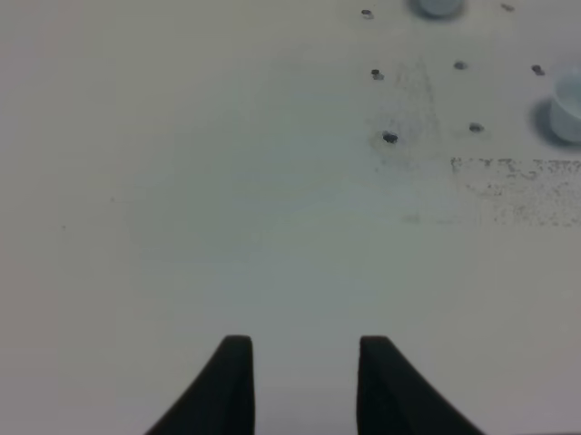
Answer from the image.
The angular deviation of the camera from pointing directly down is 32 deg.
